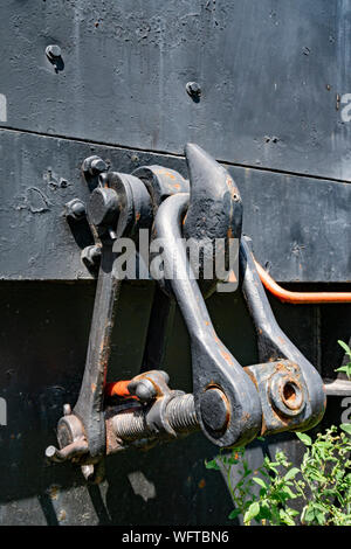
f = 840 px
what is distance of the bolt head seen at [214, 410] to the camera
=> Approximately 113.5 centimetres.
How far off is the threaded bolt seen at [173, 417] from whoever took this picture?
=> Roughly 124.6 centimetres from the viewpoint.
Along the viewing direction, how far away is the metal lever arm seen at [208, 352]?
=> That's 115.6 centimetres.
